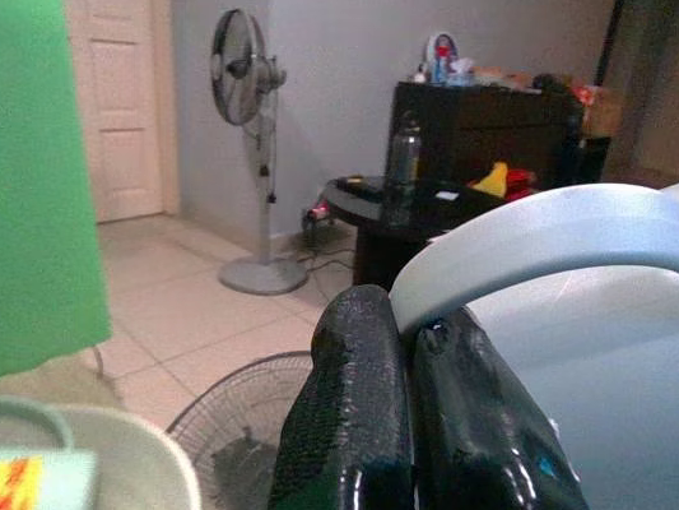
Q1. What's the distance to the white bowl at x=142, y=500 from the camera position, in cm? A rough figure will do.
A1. Close to 27 cm.

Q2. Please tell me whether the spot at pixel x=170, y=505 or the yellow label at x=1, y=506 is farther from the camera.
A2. The spot at pixel x=170, y=505 sits farther back.

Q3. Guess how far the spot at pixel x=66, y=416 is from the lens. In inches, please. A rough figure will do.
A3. 11 in from the camera.

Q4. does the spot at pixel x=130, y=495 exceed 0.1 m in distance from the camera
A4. Yes

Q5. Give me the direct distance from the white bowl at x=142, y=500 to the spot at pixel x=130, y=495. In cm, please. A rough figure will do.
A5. roughly 1 cm

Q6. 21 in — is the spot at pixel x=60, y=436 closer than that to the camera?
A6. Yes

